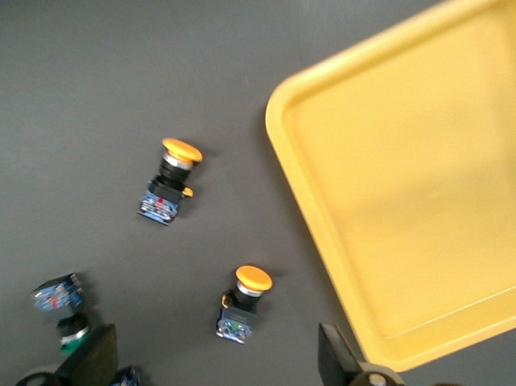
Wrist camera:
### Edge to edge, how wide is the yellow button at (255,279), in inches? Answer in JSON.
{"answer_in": 1.4}

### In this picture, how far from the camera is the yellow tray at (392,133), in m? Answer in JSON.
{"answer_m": 0.333}

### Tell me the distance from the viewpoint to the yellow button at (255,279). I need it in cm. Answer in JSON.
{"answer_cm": 33.3}

